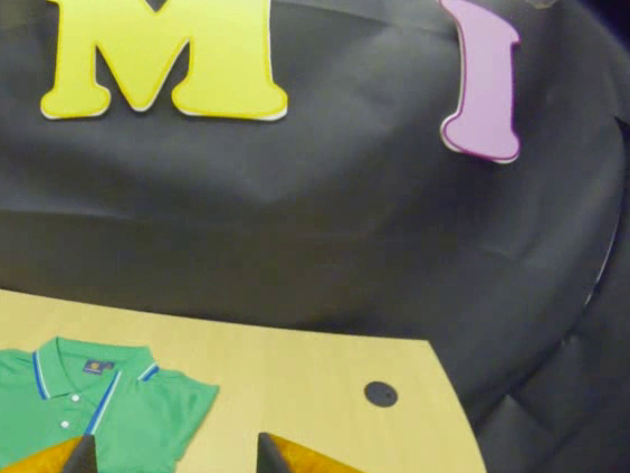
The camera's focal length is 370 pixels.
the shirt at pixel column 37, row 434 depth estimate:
9.5in
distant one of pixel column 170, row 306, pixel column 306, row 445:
Pixel column 170, row 306
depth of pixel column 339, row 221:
20.4in
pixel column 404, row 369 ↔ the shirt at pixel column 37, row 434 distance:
21.0in
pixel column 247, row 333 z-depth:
21.5in
